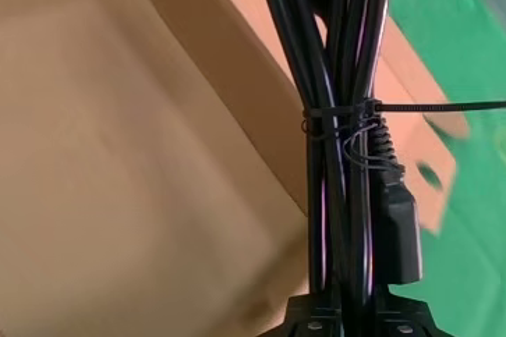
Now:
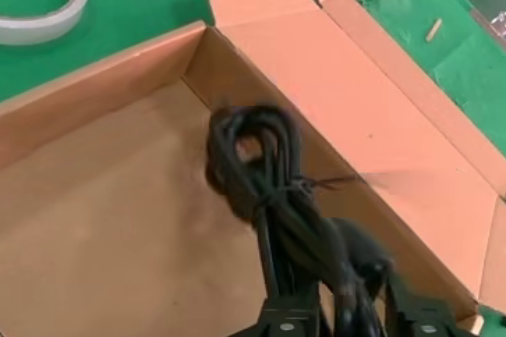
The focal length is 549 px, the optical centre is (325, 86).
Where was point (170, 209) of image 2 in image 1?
[75, 66]
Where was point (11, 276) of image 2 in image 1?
out of view
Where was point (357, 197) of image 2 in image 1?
[270, 81]
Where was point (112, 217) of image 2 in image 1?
[10, 62]
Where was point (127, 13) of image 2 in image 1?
out of view
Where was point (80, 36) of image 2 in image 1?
out of view
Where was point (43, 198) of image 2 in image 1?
out of view
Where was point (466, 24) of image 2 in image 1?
out of view
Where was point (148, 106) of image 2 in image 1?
out of view
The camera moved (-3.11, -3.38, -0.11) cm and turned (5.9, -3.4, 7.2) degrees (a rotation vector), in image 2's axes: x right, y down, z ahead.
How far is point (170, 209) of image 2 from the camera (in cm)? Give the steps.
Same point in image 1: (75, 66)
Lens distortion: small
Corrected for the turn = (75, 66) rotated by (-5.9, 3.4, -7.2) degrees = (115, 151)
Parallax in y = 151 - 209 = -58 px
Pixels from centre = 151 - 86 = 65 px
Depth = (focal length * move down - pixels from centre * move ahead) / parallax = (549 * (-3.38) - 65 * (-0.11)) / (-58) = (-1855.62 - (-7.15)) / (-58) = -1848.47 / (-58) = 31.9 cm
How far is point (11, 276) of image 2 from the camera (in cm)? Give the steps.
Same point in image 1: out of view, so can't triangulate
Depth ≈ 25.0 cm
